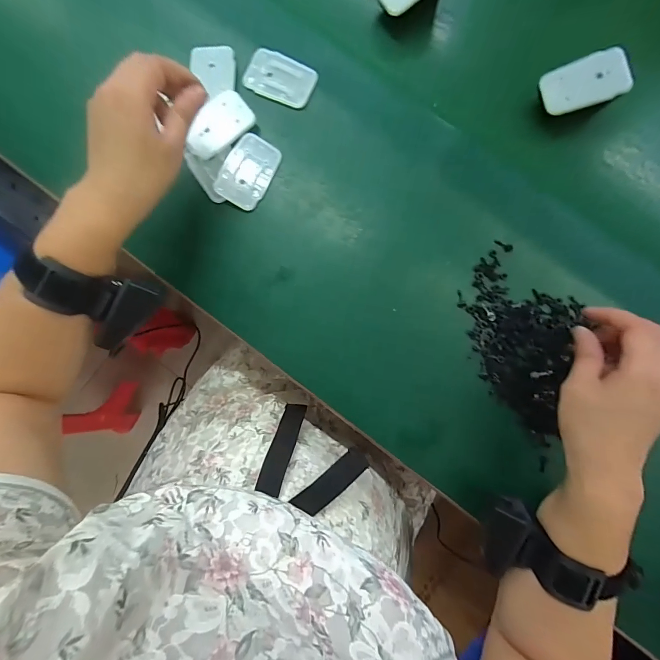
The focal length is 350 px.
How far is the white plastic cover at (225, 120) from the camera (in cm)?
34.0
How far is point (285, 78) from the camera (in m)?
0.351
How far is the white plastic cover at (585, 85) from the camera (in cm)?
32.9
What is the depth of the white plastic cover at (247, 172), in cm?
34.5
